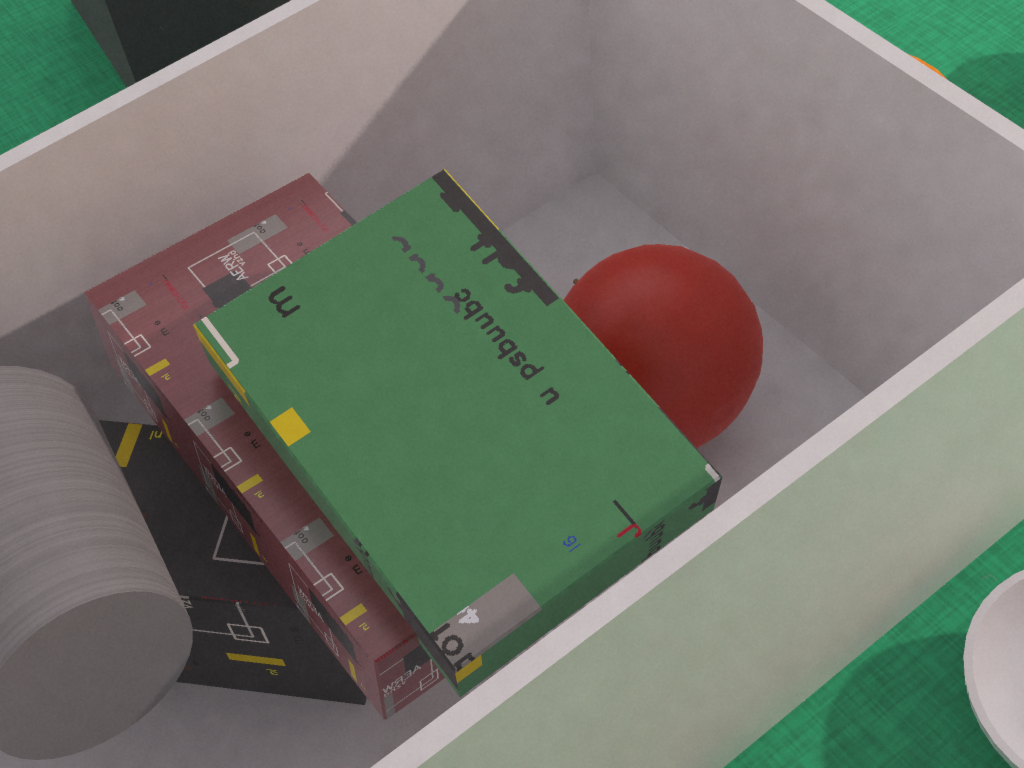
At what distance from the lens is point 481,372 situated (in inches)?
17.25

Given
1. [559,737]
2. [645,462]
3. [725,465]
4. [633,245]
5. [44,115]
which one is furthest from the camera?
[44,115]

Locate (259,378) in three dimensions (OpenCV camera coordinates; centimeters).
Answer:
(-7.7, -0.2, 43.9)

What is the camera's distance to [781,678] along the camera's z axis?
0.483m

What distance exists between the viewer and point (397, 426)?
43.0 centimetres

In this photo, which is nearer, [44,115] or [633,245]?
[633,245]

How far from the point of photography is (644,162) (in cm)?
63.8

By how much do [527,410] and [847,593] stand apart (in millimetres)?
127

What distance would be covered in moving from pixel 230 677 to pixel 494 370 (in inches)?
6.81

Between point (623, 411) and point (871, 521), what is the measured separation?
0.274ft

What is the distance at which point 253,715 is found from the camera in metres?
0.529

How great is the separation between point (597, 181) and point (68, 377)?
10.37 inches

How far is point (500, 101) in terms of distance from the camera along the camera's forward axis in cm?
60.6

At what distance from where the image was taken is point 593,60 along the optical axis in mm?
625

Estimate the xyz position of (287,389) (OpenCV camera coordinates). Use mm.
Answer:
(-68, 2, 437)

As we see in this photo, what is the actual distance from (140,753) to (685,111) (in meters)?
0.327

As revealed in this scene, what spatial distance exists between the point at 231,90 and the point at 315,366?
12.7 cm

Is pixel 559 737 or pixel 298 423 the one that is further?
pixel 298 423

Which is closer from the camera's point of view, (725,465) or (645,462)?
(645,462)

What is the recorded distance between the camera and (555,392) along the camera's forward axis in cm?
43.4

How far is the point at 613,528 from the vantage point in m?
0.414

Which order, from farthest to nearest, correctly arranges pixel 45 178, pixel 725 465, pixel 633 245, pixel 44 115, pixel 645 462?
pixel 44 115 > pixel 633 245 > pixel 725 465 > pixel 45 178 > pixel 645 462

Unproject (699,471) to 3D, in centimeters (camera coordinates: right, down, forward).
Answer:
(5.5, 2.6, 42.2)
